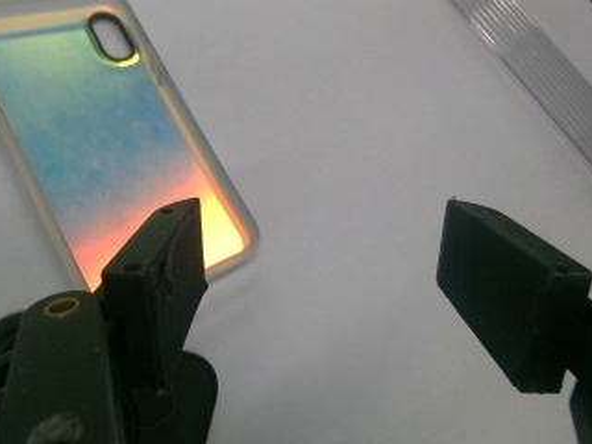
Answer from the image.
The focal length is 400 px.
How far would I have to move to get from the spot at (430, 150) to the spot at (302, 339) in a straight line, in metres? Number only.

0.148

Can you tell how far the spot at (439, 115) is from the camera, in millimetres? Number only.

270

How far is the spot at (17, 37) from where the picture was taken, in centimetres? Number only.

17.6

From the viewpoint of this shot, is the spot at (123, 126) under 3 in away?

No

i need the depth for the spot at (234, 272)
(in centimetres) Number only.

17.2

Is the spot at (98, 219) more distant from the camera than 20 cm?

No

